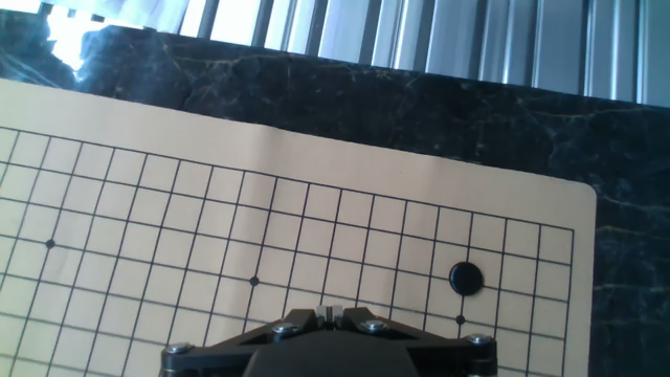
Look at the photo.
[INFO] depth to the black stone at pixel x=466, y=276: 31 cm
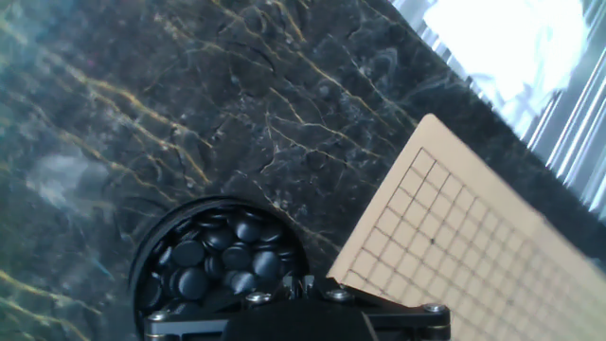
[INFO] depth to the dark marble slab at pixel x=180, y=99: 33 cm
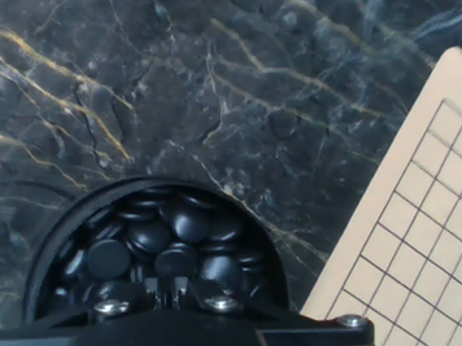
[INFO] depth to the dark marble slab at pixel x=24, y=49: 31 cm
